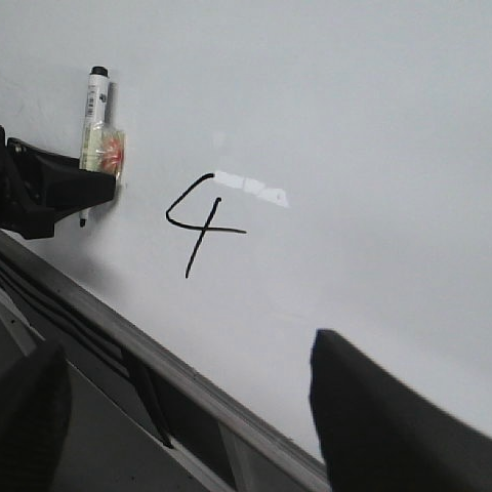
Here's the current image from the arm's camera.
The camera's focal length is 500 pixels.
tool-frame move to the marker (cm; use signs: + is left and up and forward): [+7, +4, +33]
